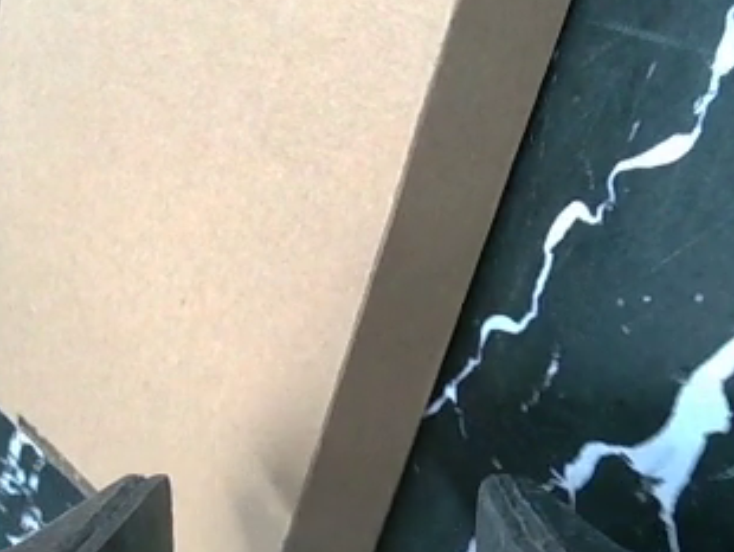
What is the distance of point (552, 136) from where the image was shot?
0.532ft

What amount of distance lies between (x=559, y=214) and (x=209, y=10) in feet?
0.238

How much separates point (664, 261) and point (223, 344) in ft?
0.258

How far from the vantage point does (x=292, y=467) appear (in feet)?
0.526

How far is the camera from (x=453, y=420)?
17.5 cm

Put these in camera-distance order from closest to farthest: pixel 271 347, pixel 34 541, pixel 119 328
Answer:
pixel 34 541
pixel 271 347
pixel 119 328

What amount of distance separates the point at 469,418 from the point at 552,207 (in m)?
0.042

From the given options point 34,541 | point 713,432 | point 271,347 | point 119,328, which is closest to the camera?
point 34,541

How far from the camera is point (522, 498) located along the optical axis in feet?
0.411

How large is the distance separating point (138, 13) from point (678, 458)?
13.0 cm

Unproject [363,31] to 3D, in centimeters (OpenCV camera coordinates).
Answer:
(-0.1, -3.8, 15.0)

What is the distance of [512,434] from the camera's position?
0.546 feet

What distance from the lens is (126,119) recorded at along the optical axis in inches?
7.51

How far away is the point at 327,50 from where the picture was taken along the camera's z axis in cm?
15.5

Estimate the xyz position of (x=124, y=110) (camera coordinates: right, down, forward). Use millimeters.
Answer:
(-49, -33, 191)

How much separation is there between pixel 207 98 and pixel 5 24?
77 mm

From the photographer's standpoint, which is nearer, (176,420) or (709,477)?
(709,477)

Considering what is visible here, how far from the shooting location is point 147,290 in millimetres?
187

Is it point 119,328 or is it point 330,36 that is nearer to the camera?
point 330,36

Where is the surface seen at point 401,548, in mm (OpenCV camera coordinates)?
(7, 55, 184)

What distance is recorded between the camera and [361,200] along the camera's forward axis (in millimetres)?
151

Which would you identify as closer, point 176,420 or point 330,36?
point 330,36

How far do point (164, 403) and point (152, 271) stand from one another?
0.086ft
